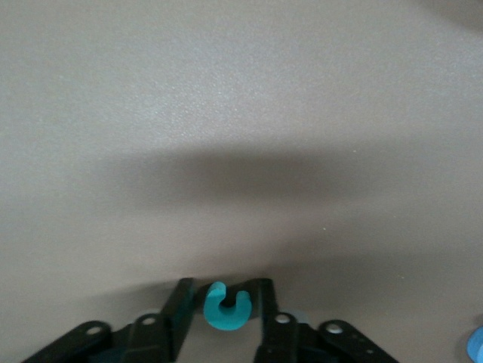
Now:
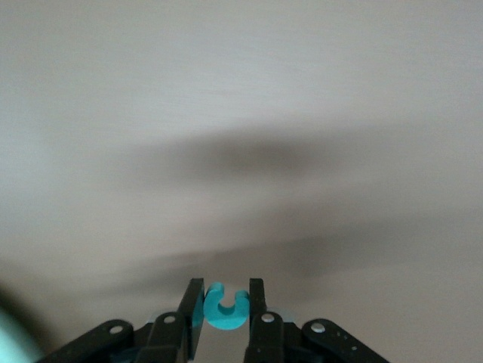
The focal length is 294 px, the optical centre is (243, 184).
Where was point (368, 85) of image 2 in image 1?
[168, 40]
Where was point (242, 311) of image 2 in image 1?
moved
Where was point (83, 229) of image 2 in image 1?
out of view
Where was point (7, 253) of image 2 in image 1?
out of view
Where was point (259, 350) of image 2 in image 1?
on the gripper
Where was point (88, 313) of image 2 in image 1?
out of view
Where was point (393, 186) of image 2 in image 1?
[212, 172]
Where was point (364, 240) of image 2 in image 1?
[182, 243]
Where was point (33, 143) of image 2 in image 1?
out of view
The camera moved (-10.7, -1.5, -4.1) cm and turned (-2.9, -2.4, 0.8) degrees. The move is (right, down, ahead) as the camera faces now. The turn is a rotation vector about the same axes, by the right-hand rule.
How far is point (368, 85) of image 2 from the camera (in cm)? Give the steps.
Same point in image 1: (168, 40)
Lens distortion: small
Corrected for the turn = (168, 40) rotated by (2.9, 2.4, -0.8) degrees = (177, 24)
Parallax in x = 177 - 368 = -191 px
Pixels from centre = 177 - 243 = -66 px
Depth = (focal length * move right - pixels from centre * move ahead) / parallax = (294 * (-10.7) - (-66) * (-4.1)) / (-191) = (-3145.8 - 270.6) / (-191) = -3416.4 / (-191) = 17.9 cm
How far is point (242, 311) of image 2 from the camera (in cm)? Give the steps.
Same point in image 1: it moved, so can't triangulate
Depth by eye ≈ 15.4 cm
